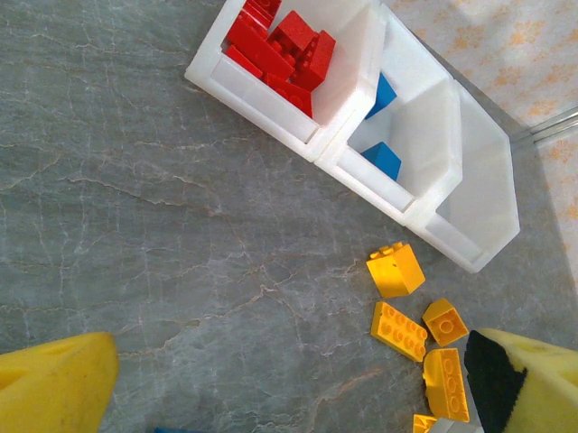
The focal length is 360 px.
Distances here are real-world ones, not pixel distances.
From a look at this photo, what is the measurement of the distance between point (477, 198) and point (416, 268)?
0.165 m

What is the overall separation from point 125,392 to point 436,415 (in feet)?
0.887

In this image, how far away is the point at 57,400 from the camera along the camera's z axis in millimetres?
72

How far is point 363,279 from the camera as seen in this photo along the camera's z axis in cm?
33.1

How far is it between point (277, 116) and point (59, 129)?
0.147m

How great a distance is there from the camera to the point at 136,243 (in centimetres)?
22.2

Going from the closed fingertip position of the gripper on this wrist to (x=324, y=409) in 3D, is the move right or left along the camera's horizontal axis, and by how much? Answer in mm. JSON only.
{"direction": "right", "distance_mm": 29}

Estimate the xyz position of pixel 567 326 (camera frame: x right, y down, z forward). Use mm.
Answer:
(465, 179, 578)

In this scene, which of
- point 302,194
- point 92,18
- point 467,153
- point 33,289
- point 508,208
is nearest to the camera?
point 33,289

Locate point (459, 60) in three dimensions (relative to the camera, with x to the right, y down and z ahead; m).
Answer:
(0.325, -0.292, 0.656)

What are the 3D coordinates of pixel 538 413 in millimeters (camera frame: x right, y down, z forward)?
(49, 38, 68)

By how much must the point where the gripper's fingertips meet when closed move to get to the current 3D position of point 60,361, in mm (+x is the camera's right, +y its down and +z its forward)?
(-48, -4, -19)

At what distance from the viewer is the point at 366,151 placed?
367mm

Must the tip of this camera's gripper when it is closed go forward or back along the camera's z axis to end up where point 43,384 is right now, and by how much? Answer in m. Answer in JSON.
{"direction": "back", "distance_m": 0.025}

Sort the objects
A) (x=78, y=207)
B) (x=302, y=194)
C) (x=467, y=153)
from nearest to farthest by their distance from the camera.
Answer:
(x=78, y=207)
(x=302, y=194)
(x=467, y=153)

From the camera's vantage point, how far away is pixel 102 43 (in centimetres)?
24.8

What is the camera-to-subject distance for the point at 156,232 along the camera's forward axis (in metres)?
0.231

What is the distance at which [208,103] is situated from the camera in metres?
0.287

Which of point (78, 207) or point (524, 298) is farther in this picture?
point (524, 298)

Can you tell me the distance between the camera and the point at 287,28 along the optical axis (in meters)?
0.321

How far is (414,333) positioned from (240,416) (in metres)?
0.185

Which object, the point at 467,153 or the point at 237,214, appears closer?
the point at 237,214

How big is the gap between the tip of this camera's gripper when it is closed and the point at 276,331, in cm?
17.5

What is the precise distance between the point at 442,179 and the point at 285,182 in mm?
146

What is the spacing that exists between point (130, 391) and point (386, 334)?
0.210m

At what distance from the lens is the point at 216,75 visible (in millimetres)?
252

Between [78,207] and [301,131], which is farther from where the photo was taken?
[301,131]
